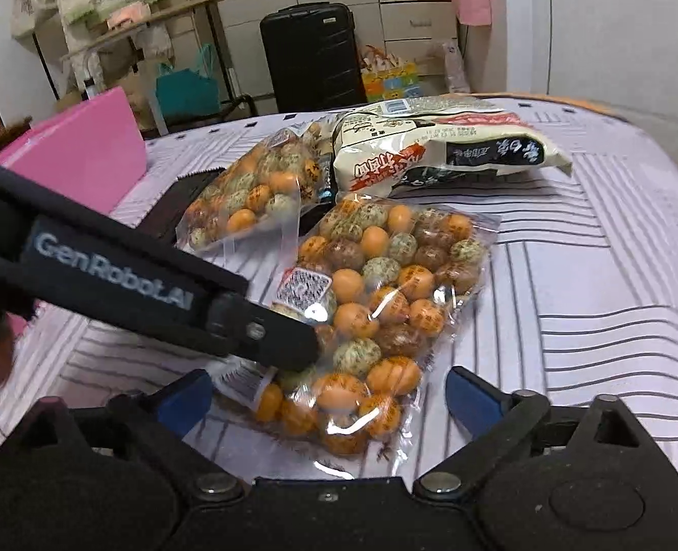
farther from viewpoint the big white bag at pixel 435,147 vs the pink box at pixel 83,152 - the pink box
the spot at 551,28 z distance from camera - 83 cm
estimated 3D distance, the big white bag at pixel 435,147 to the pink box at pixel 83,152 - 31 cm
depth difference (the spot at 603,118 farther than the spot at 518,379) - 20 cm
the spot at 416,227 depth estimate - 19 cm
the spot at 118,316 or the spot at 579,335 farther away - the spot at 579,335
